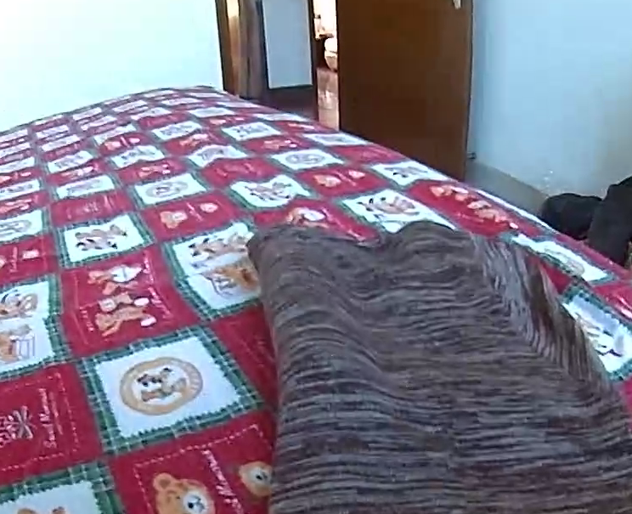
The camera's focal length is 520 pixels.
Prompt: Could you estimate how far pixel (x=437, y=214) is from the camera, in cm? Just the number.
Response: 53.0

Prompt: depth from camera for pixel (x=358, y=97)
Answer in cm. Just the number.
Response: 290.4

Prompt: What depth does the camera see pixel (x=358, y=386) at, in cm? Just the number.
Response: 24.1

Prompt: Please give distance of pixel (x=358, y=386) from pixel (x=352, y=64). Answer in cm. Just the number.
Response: 286.9

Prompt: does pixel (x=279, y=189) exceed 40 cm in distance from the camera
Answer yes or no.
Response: yes

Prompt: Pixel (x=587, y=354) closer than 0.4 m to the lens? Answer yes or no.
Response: yes

